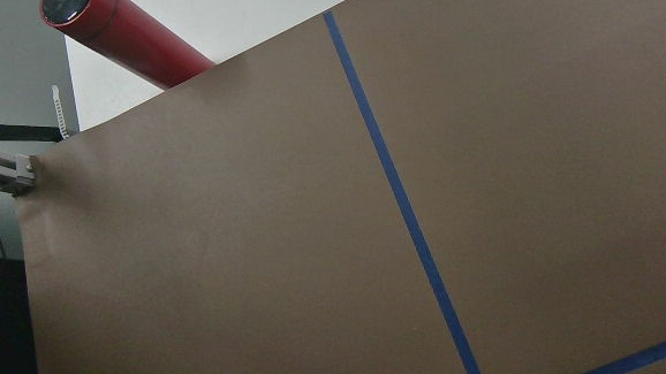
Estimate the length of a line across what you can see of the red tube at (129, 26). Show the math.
True size ≈ 6.0 cm
Edges: (107, 57), (142, 9)
Apparent size = √((142 - 107)² + (57 - 9)²) = 59 px
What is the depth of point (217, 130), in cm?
55.4
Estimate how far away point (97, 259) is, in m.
0.545
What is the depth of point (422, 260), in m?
0.458
